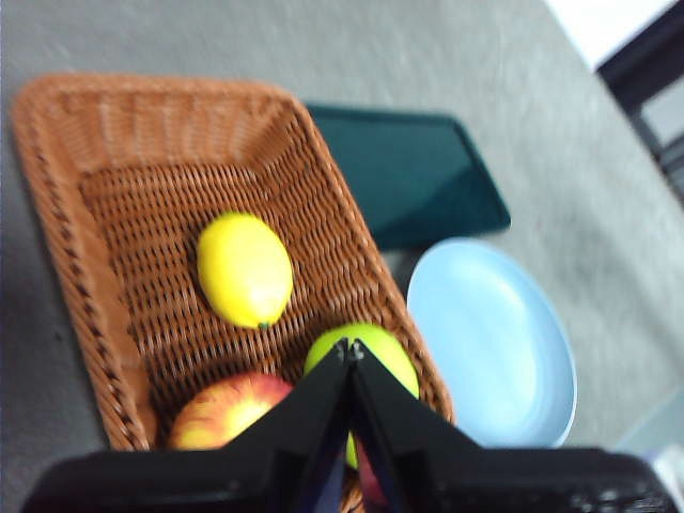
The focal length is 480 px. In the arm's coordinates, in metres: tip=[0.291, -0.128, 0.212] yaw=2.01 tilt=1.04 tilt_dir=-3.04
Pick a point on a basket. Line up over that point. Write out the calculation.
Basket: at (64, 229)
Spot straight below the gripper: (179, 475)
Offset right in the picture ~ -0.091 m
Offset up in the picture ~ 0.097 m
Picture right, in the arm's axes = (cos(yaw), sin(yaw)) = (cos(2.01), sin(2.01)) = (-0.425, 0.905)
Picture up, in the arm's axes = (-sin(yaw), cos(yaw)) = (-0.905, -0.425)
Move = offset right * picture right + offset up * picture up = -0.091 * (-0.425, 0.905) + 0.097 * (-0.905, -0.425) = (-0.049, -0.124) m
Target = tip + move = (0.291, -0.128) + (-0.049, -0.124) = (0.242, -0.252) m
Length of the move = sqrt((-0.049)**2 + (-0.124)**2) = 0.133 m
Lined up to begin with (within 0.02 m)? 0.133 >= 0.02, so no
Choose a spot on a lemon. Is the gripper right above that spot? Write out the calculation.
Lemon: at (244, 268)
Spot straight below the gripper: (179, 475)
Offset right in the picture ~ 0.002 m
Offset up in the picture ~ 0.103 m
Picture right, in the arm's axes = (cos(yaw), sin(yaw)) = (cos(2.01), sin(2.01)) = (-0.425, 0.905)
Picture up, in the arm's axes = (-sin(yaw), cos(yaw)) = (-0.905, -0.425)
Move = offset right * picture right + offset up * picture up = 0.002 * (-0.425, 0.905) + 0.103 * (-0.905, -0.425) = (-0.094, -0.042) m
Target = tip + move = (0.291, -0.128) + (-0.094, -0.042) = (0.197, -0.170) m
Length of the move = sqrt((-0.094)**2 + (-0.042)**2) = 0.103 m
Lined up (within 0.02 m)? 0.103 >= 0.02, so no
